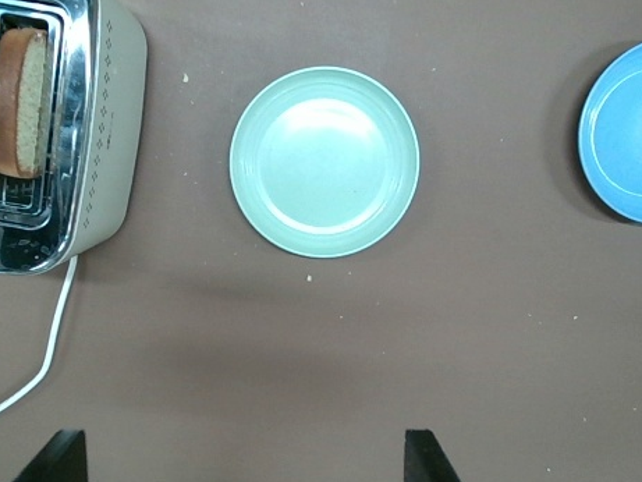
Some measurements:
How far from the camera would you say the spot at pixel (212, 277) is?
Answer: Approximately 59.9 centimetres
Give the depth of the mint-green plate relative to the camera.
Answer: Approximately 58.3 centimetres
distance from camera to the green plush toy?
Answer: I can't find the green plush toy in this picture.
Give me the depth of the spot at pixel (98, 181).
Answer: Approximately 44.3 centimetres
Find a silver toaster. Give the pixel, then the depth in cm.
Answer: (110, 107), 43.9 centimetres
